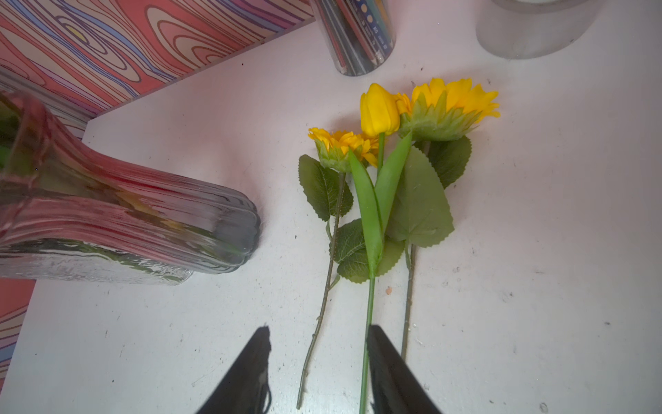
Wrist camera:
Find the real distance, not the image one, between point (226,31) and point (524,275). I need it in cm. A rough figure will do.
56 cm

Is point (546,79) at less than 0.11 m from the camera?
No

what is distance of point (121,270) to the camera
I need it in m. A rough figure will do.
Approximately 0.28 m.

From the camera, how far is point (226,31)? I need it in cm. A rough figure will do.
Somewhere near 44 cm.

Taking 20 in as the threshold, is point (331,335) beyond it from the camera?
No

